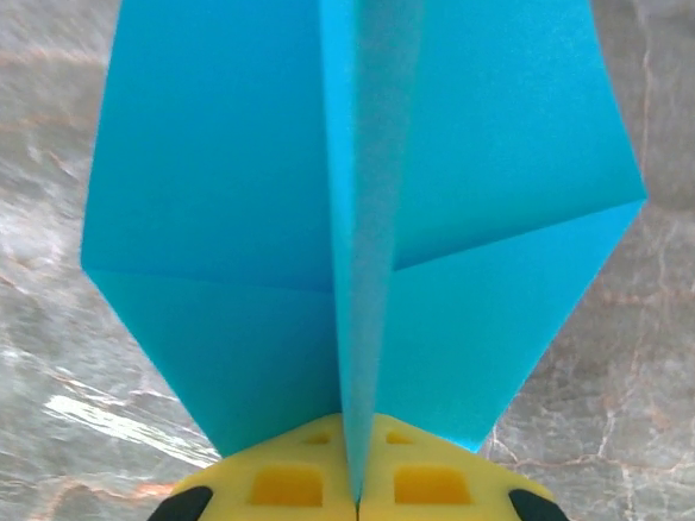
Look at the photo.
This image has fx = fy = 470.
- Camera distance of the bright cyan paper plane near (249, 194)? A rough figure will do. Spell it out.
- six centimetres
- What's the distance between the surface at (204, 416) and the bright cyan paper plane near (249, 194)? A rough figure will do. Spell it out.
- four centimetres
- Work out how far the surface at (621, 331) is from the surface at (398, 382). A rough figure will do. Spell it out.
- five centimetres
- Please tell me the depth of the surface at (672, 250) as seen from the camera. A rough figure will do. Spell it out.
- eight centimetres
